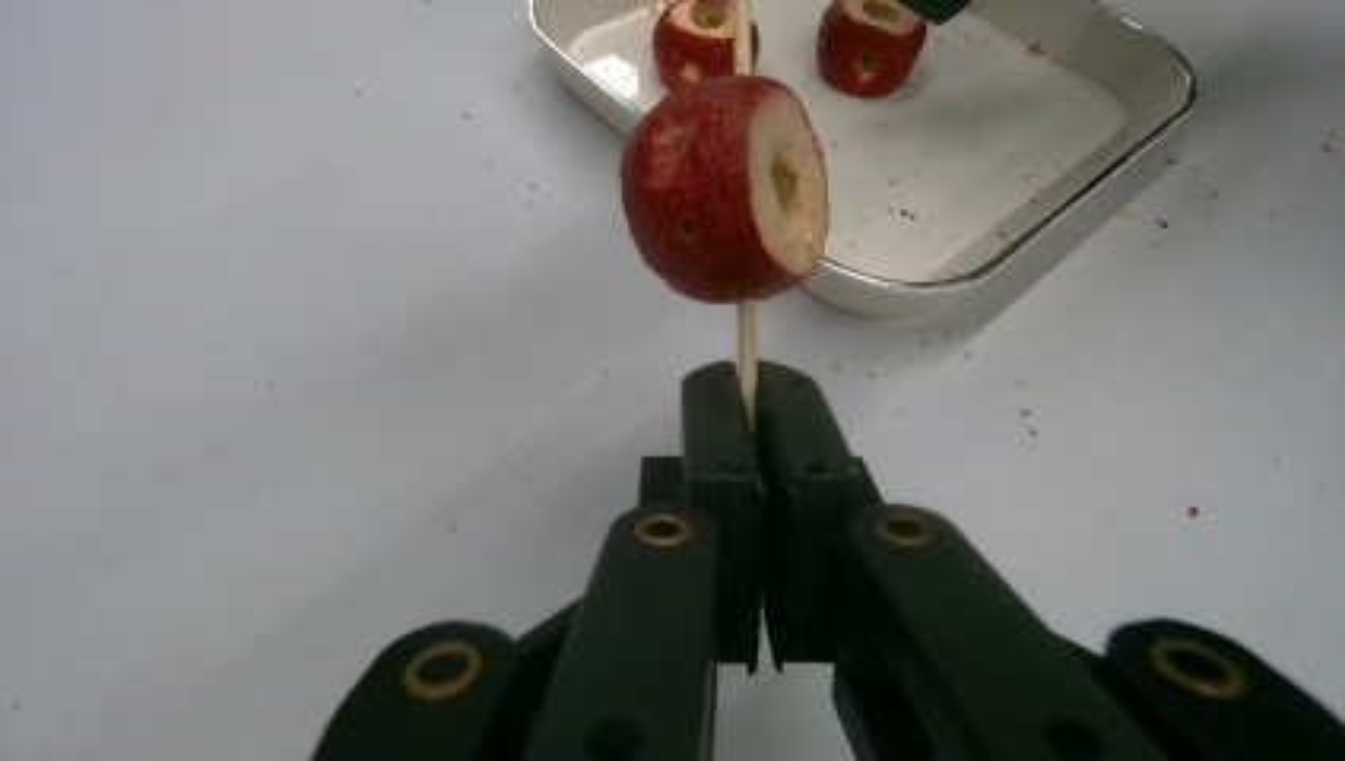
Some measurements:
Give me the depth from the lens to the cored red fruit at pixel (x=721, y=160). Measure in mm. about 71 millimeters
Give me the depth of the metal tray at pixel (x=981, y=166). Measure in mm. about 188 millimeters
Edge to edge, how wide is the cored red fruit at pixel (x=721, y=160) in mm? about 25 millimeters
